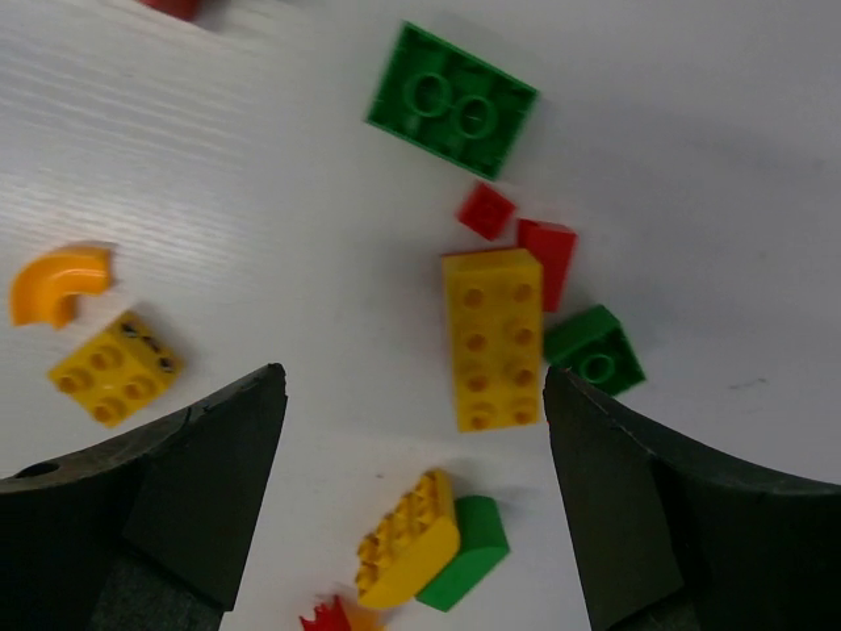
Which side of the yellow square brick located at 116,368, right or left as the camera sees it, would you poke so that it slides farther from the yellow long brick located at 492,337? Right.
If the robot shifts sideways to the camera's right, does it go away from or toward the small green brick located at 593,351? Toward.
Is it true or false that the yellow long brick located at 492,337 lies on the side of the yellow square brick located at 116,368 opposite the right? False.
